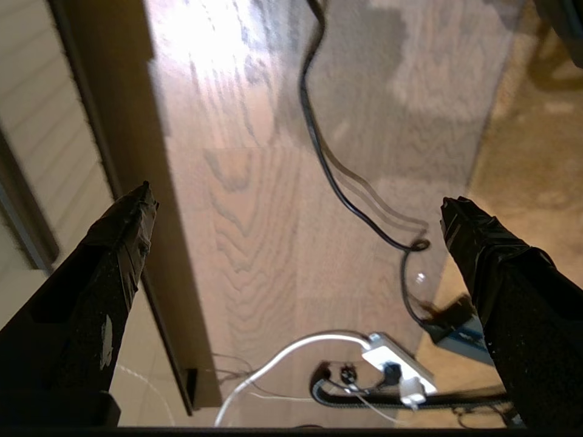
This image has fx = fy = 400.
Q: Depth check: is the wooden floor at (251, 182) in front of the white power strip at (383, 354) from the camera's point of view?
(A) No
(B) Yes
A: B
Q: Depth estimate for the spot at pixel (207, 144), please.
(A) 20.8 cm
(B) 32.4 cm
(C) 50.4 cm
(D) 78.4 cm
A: C
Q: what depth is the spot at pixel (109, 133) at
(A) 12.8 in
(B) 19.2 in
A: B
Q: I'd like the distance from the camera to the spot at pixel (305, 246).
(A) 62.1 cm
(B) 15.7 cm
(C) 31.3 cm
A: A
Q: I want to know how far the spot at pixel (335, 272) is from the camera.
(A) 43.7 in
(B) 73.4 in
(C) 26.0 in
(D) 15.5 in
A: C
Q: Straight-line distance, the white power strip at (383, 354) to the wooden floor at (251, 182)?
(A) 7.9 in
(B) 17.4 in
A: B
